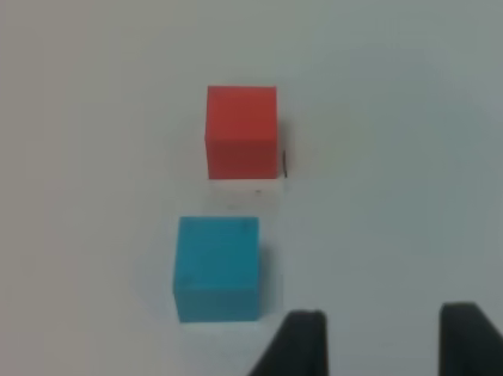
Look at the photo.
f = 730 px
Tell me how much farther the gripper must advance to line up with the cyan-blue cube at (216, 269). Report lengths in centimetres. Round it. approx. 21 cm
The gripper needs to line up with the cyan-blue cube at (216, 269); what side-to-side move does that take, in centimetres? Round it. left: 6 cm
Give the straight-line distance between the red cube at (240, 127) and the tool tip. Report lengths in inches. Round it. approx. 12 in
